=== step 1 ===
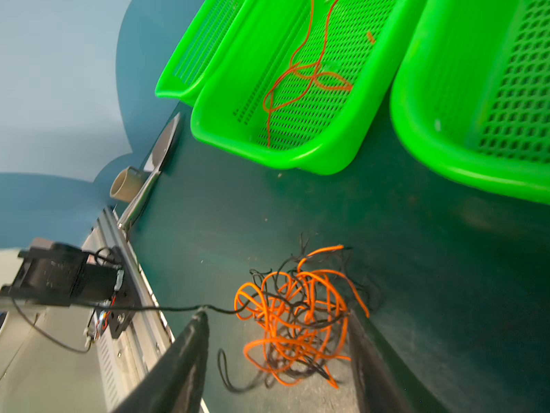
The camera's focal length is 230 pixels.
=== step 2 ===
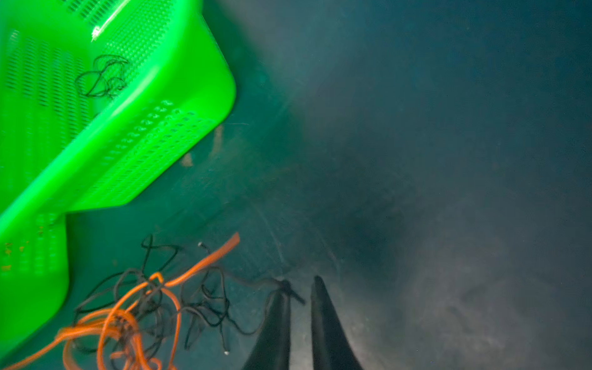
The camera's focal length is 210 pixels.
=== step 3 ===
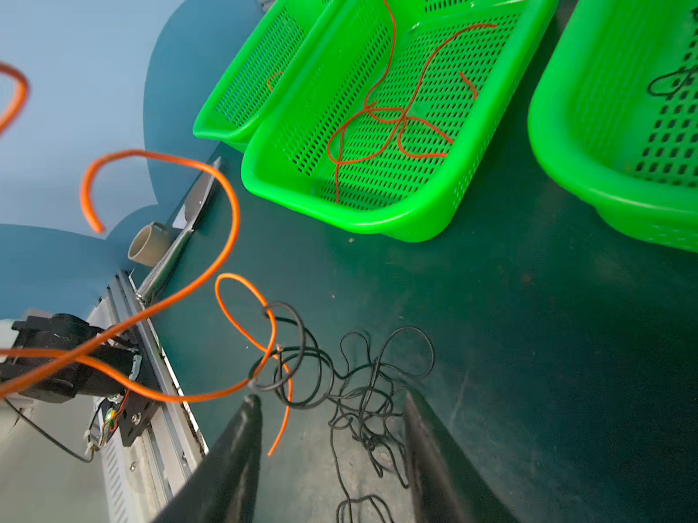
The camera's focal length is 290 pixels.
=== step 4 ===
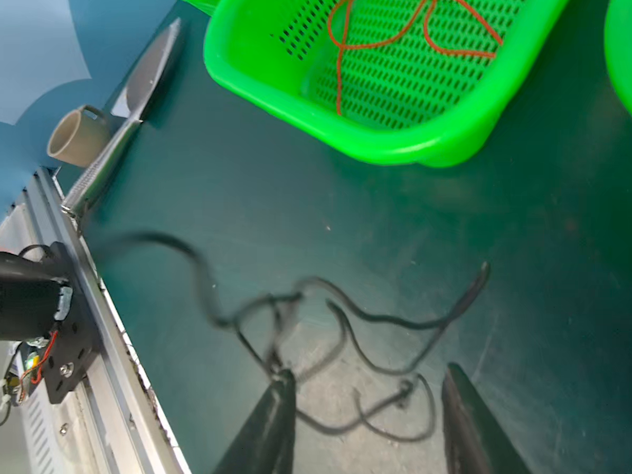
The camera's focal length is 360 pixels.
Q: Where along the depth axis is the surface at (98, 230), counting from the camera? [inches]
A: 19.7in
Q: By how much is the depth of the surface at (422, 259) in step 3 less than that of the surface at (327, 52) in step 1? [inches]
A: 3.0in
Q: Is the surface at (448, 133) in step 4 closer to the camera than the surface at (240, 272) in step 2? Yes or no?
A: yes
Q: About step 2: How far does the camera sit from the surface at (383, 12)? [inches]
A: 7.0in
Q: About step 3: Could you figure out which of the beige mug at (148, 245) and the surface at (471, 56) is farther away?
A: the beige mug at (148, 245)
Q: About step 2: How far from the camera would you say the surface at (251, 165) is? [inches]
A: 7.8in
